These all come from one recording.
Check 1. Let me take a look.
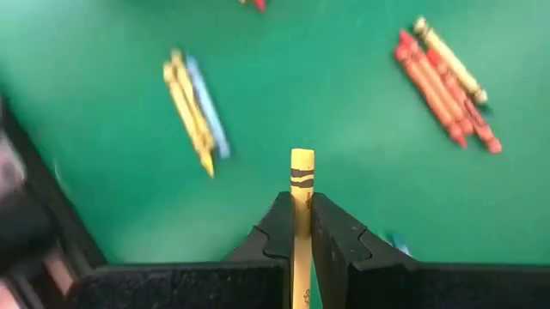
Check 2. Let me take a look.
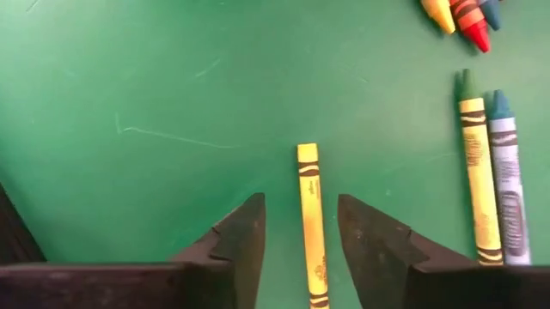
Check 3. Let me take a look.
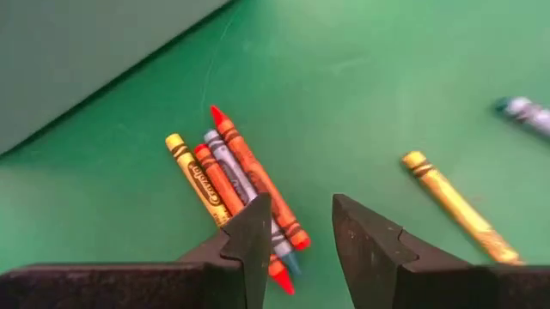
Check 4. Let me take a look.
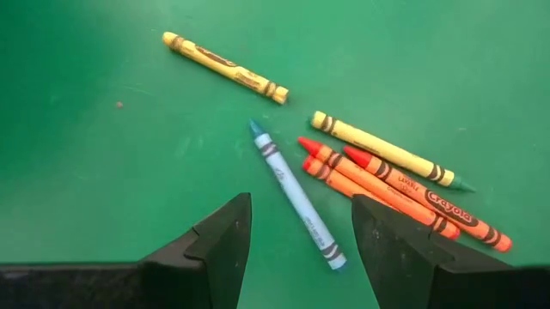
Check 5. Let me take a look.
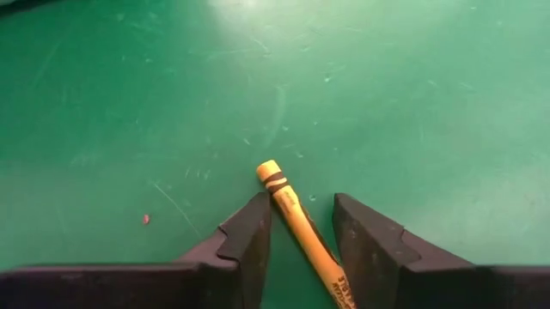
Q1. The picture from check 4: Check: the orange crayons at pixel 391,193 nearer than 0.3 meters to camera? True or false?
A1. True.

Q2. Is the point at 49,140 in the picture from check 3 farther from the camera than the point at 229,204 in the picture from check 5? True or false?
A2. True.

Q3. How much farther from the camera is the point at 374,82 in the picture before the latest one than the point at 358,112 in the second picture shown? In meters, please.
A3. 0.029 meters.

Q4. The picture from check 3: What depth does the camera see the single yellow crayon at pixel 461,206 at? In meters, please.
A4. 0.137 meters.

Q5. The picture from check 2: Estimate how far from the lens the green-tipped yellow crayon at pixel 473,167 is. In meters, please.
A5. 0.121 meters.

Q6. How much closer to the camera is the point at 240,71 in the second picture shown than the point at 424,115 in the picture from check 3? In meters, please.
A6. 0.024 meters.

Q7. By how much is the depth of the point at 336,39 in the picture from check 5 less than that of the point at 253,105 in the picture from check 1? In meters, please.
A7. 0.103 meters.

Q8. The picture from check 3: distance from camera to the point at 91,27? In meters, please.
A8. 0.123 meters.

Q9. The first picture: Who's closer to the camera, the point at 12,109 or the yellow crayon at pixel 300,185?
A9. The yellow crayon at pixel 300,185.

